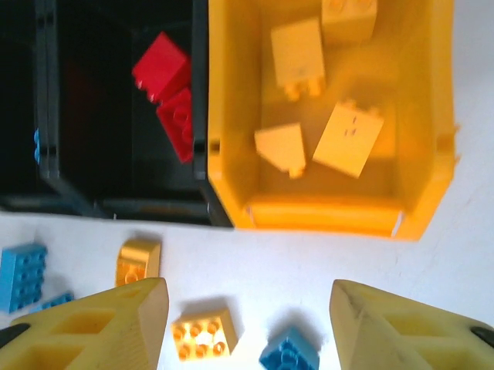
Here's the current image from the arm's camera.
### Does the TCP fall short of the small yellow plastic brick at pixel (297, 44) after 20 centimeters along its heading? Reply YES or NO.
NO

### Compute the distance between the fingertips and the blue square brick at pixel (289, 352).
16.6 centimeters

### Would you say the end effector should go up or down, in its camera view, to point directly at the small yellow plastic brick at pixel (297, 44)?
up

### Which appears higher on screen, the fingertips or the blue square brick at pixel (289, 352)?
the fingertips

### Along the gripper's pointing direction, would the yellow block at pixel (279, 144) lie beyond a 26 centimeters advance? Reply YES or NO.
NO

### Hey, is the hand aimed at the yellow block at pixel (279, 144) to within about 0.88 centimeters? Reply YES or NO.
NO

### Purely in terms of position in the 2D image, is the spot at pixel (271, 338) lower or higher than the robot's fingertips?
lower

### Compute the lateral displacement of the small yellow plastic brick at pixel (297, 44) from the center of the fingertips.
right 3.1 centimeters

